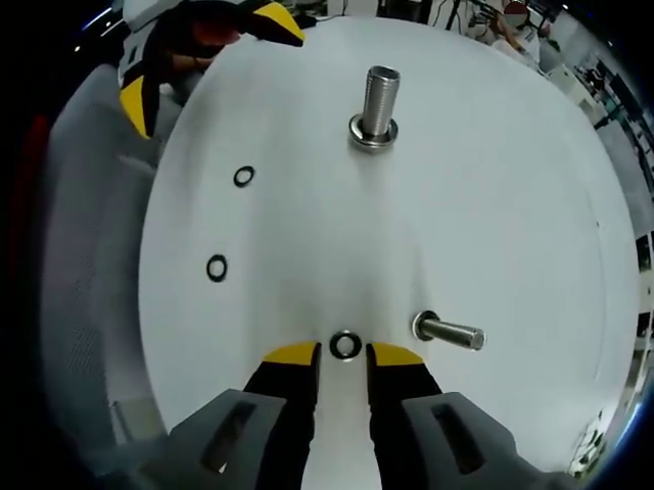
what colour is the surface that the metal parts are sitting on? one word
white
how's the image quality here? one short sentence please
it's a bit soft and grainy, with fisheye distortion and dark corners.
Measure how far the washer at (346, 346) and the small bolt at (450, 329) are from each other. Roughly is fine.
0.06 m.
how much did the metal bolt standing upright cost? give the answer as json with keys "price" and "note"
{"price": null, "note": "can't tell the price from a photo"}
